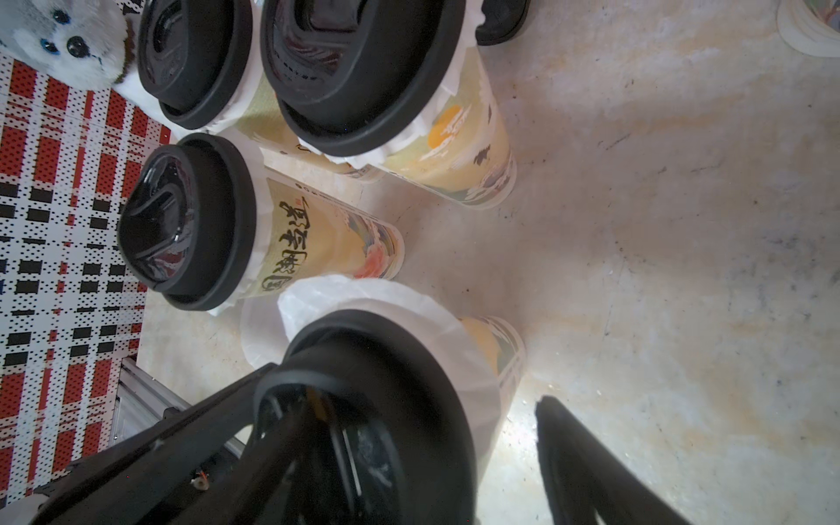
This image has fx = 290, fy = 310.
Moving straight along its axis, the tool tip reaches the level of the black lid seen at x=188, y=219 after 65 millimetres.
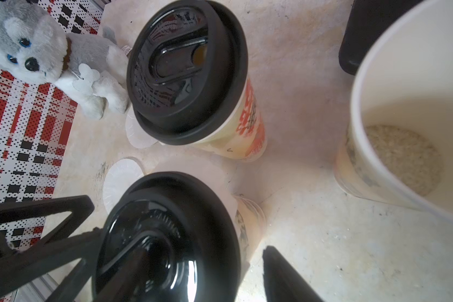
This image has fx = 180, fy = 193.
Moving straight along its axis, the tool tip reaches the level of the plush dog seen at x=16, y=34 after 253 millimetres.
